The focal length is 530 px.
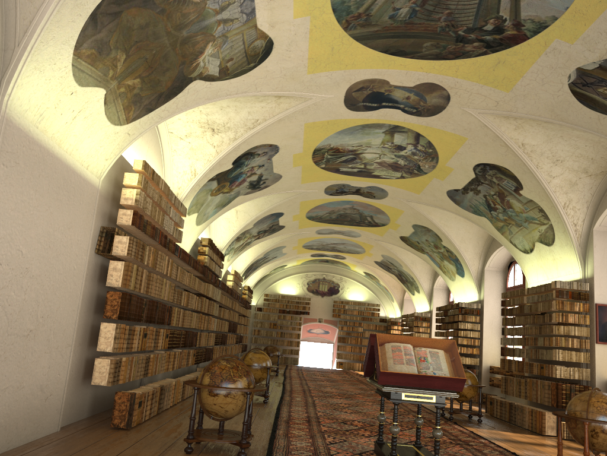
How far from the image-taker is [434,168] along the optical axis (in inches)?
632

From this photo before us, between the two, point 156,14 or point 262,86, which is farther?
point 262,86

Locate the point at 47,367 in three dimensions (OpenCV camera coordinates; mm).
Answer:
(-3814, 1911, 7818)

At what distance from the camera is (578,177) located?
1317cm

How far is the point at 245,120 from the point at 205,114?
3.12 feet

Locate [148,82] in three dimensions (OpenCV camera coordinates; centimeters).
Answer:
(-255, -256, 863)

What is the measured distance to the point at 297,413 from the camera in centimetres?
1268

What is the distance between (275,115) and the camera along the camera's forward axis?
12.6 metres

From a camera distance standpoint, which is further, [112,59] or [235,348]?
[235,348]

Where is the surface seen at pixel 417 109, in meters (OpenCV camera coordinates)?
(2.77, -3.12, 12.75)

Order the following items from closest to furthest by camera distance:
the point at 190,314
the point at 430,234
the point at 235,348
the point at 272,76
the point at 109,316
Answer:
1. the point at 109,316
2. the point at 272,76
3. the point at 190,314
4. the point at 430,234
5. the point at 235,348

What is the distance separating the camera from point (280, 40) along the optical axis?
951 cm

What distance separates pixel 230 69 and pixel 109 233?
12.7ft

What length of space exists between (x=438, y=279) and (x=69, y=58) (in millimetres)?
24566

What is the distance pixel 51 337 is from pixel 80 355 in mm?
1507

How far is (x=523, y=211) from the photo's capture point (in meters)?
15.2

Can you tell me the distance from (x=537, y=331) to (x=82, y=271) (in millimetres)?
11548

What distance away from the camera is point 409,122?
13.5 metres

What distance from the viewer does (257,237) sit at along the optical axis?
971 inches

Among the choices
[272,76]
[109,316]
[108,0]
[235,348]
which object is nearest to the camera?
[108,0]

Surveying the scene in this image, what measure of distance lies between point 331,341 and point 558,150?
30163 mm

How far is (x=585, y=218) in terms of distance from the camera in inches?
541

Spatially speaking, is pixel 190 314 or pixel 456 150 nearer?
pixel 456 150
